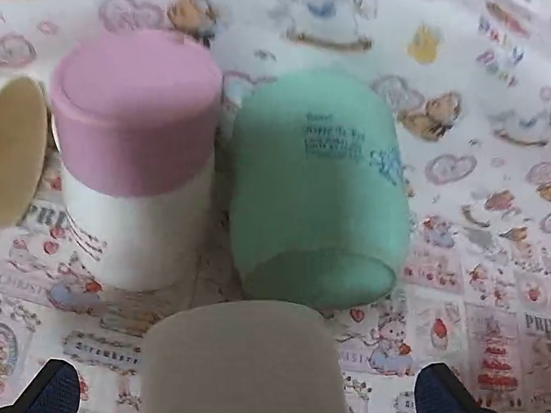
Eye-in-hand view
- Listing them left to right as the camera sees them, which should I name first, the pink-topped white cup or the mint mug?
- the pink-topped white cup
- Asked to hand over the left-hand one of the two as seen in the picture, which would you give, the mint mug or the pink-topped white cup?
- the pink-topped white cup
